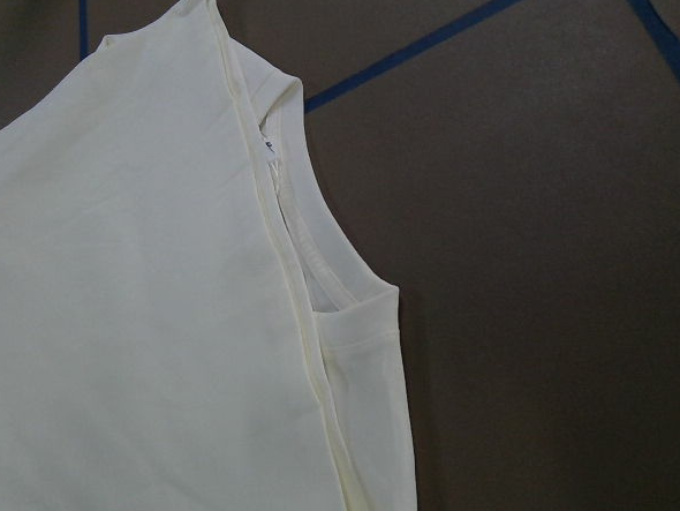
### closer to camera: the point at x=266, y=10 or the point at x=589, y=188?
the point at x=589, y=188

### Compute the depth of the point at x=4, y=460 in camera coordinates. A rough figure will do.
378 millimeters

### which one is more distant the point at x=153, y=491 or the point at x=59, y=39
the point at x=59, y=39

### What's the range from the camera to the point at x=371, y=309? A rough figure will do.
283 millimeters

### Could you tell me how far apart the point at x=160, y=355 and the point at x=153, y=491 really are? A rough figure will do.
80 millimeters

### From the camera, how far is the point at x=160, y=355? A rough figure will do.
343 millimeters

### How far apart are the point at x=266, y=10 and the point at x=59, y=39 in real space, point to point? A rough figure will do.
255 millimeters

